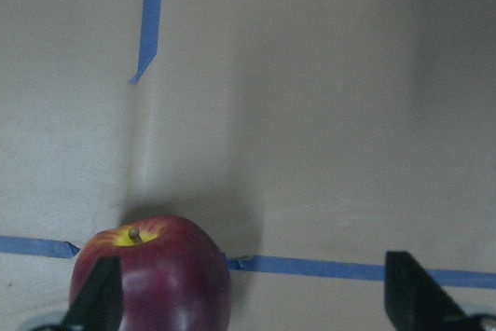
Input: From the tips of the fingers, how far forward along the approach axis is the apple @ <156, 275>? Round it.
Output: approximately 3 cm
